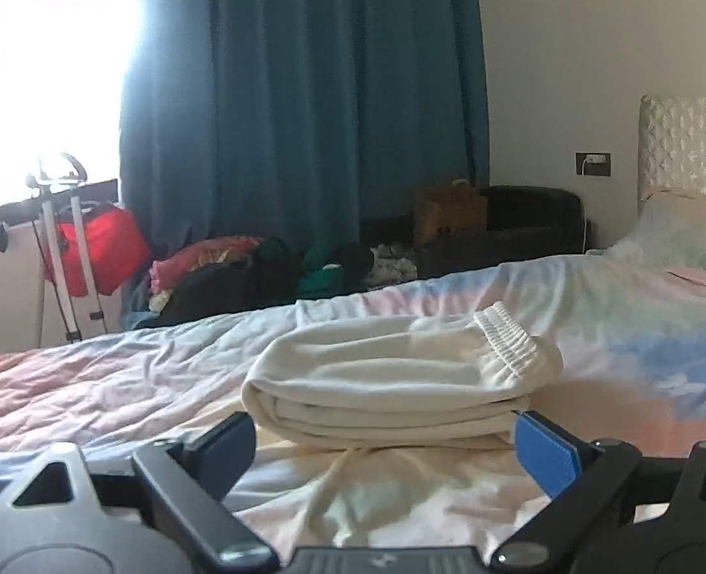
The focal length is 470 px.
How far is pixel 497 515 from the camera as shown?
1.087 ft

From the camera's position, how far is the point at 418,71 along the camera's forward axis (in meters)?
1.932

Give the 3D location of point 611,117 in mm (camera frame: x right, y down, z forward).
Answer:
(874, -597, 1380)

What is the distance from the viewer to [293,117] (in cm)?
180.1

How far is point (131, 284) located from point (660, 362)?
1594mm

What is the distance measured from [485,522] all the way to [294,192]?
1.674m

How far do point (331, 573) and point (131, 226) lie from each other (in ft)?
5.141

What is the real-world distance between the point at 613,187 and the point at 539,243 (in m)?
0.363

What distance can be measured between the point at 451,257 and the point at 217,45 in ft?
4.003

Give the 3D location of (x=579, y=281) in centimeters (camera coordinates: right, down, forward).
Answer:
(44.6, -1.4, 86.5)

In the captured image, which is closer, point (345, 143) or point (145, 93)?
point (145, 93)

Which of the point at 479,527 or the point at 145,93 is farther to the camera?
the point at 145,93

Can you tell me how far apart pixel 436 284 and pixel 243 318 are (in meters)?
0.379

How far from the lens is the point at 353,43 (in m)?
1.820

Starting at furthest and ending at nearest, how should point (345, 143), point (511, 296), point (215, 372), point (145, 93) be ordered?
point (345, 143) → point (145, 93) → point (511, 296) → point (215, 372)

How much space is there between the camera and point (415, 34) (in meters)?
1.884

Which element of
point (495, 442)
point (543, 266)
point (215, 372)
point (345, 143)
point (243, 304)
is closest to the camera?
point (495, 442)

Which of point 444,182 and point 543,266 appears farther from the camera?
point 444,182

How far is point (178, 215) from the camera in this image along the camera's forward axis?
169.8cm

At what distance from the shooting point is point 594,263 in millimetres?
952

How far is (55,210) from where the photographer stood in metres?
1.204

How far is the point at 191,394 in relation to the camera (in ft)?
1.941

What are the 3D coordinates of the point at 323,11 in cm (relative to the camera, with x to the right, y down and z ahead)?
(-14.1, -113.9, 172.8)
